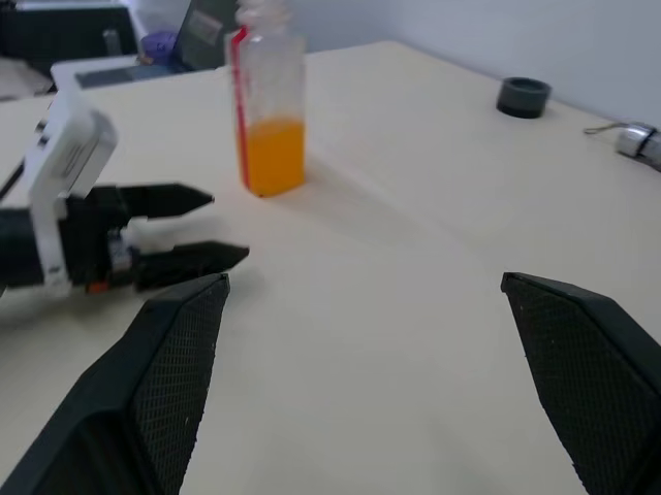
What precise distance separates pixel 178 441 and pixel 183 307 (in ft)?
0.076

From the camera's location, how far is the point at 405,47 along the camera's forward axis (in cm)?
81.7

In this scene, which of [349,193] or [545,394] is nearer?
[545,394]

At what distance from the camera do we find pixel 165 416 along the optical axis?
0.065 m

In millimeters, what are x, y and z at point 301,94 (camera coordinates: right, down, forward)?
(-24, -136, 362)

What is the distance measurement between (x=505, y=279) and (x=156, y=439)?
3.36 inches

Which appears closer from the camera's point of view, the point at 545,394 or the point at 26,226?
the point at 545,394

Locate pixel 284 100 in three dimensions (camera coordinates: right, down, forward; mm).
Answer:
(-37, -128, 353)

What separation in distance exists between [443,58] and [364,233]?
1.879 ft

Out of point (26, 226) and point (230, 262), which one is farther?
point (230, 262)

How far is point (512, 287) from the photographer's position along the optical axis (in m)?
0.100

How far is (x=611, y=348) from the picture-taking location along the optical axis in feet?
0.215

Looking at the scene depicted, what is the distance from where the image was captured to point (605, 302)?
0.076 m

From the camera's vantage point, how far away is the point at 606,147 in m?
0.497

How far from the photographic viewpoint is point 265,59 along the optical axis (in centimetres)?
32.5

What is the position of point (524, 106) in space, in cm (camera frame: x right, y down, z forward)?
(26.8, -19.3, 55.4)

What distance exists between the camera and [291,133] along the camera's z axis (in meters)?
0.373

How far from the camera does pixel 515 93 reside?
555 millimetres

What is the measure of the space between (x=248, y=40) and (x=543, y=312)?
0.307 m

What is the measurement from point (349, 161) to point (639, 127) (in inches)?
13.31

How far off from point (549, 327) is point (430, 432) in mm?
157

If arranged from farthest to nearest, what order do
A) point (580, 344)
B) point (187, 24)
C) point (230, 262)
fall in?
1. point (187, 24)
2. point (230, 262)
3. point (580, 344)

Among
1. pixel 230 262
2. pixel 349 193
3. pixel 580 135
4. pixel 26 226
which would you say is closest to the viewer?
pixel 26 226
